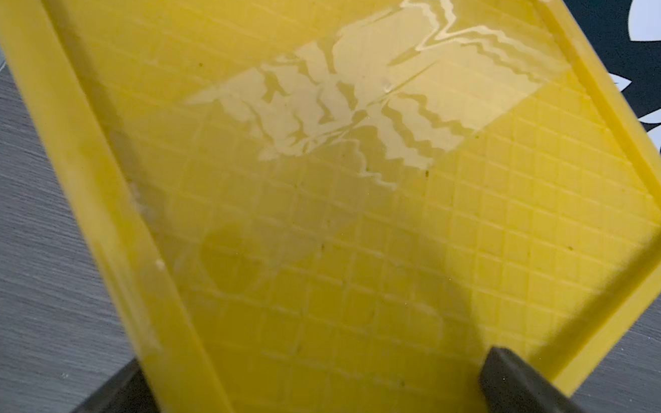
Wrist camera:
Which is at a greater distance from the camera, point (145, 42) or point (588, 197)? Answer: Point (588, 197).
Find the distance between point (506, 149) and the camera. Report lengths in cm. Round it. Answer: 12 centimetres.
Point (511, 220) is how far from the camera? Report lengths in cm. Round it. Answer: 11 centimetres.
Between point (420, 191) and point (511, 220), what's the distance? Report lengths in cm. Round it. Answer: 3 centimetres.
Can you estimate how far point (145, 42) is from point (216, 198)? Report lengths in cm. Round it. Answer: 5 centimetres.
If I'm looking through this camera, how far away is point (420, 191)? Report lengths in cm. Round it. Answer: 10 centimetres.
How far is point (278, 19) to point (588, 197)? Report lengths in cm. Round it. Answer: 12 centimetres.
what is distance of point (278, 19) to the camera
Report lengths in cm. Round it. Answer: 10 centimetres.
